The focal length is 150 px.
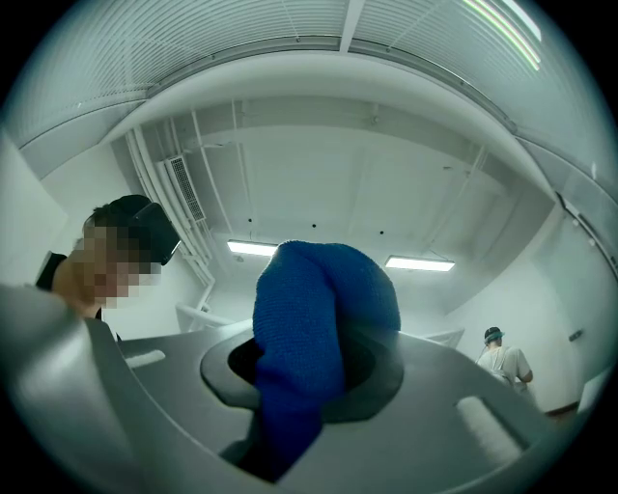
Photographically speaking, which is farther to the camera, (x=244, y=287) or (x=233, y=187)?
(x=244, y=287)

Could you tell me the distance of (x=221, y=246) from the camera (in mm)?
2239

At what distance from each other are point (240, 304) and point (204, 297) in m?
0.64

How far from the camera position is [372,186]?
4.908 feet

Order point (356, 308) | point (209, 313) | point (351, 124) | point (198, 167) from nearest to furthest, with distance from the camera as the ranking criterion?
1. point (356, 308)
2. point (351, 124)
3. point (198, 167)
4. point (209, 313)

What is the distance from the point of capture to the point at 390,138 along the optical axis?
1110mm

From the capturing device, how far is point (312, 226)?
197.9cm

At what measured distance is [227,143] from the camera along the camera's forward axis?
4.205 feet

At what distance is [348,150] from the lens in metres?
1.27

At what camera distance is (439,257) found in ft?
6.41

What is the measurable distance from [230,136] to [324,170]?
1.09 metres

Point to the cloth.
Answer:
[314,338]

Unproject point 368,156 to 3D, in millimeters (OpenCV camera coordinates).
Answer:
(609, -883, 1277)

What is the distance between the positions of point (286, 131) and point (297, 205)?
2.765 feet

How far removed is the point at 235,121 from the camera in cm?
110.0

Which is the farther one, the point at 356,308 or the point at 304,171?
the point at 304,171

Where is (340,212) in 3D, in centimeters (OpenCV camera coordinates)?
(40.7, -39.6, 178.5)

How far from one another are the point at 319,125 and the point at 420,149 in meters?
1.05
